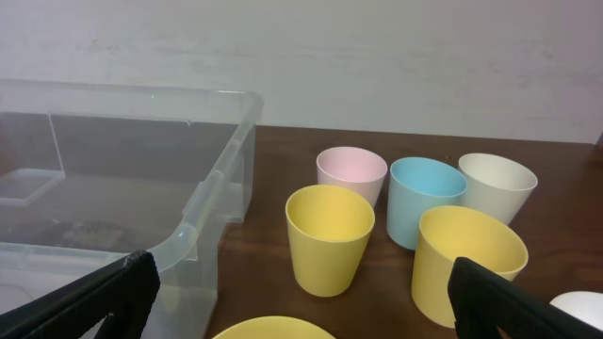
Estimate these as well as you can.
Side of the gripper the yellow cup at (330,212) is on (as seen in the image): right
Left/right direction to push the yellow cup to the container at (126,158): left.
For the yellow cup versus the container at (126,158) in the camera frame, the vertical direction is down.
